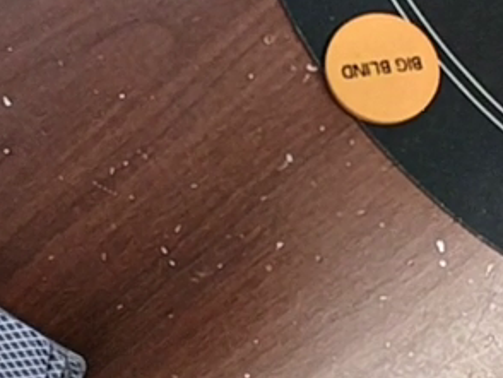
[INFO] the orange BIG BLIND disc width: 4.9 centimeters
